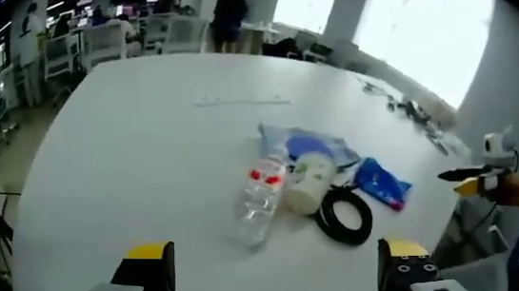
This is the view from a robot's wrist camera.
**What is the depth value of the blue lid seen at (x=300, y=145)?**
Somewhere near 419 millimeters.

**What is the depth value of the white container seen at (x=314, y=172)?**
Somewhere near 292 millimeters.

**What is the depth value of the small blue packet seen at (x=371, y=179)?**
Somewhere near 394 millimeters.

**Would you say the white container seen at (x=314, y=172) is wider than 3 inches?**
no

